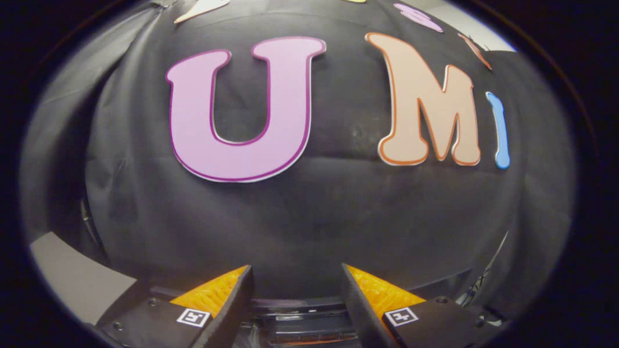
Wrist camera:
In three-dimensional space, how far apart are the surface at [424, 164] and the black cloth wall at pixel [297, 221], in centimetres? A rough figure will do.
I'd say 26 centimetres.
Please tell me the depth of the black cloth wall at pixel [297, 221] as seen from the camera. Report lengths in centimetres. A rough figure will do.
32 centimetres, roughly.
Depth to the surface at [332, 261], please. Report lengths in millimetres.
The camera is 333 millimetres from the surface at [332, 261].
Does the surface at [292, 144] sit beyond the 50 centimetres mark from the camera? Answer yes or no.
no
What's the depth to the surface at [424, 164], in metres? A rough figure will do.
Approximately 0.30 metres.
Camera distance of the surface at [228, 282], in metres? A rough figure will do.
Depth: 0.10 metres.
